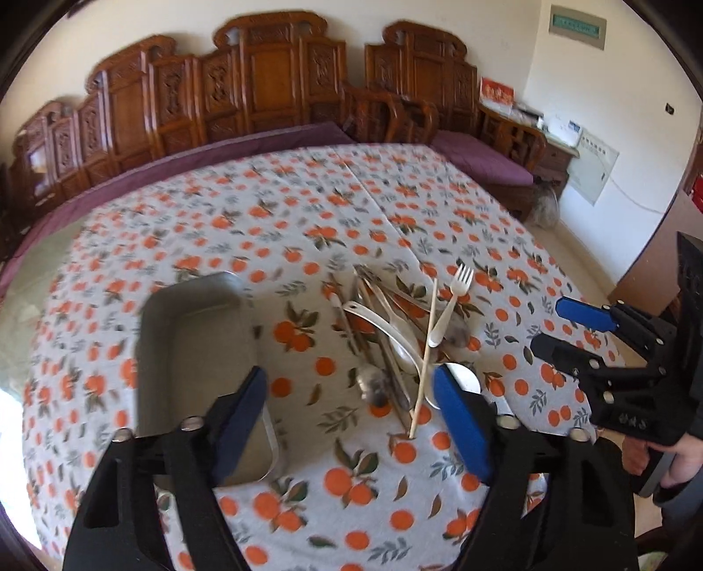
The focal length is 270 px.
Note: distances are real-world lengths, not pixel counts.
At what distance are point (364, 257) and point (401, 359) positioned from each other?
15.7 centimetres

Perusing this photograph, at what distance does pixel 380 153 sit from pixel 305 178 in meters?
0.245

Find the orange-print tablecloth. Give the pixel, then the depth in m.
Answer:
(308, 211), 0.431 m

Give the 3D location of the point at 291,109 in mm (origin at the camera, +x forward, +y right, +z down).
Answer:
(1005, -274, -875)

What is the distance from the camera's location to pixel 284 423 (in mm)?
227

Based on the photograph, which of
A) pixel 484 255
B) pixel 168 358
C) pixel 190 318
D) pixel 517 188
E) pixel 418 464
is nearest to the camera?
pixel 418 464

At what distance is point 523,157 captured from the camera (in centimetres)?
102.9

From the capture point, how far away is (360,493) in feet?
0.622

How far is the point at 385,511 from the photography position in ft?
0.589

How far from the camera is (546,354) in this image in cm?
14.3

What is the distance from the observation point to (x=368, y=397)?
249 mm

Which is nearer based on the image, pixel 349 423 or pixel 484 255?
pixel 349 423

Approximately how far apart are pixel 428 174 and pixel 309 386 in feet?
1.767

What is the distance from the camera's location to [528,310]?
1.089 ft

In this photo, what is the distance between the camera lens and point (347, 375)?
26.2 cm

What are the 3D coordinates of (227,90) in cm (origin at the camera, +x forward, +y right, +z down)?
(84.4, -55.4, -93.1)

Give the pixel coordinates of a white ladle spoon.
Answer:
[462,378]

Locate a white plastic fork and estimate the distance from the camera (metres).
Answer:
(453, 303), 0.309 metres

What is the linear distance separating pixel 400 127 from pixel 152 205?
716 millimetres

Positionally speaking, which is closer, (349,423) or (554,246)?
(349,423)
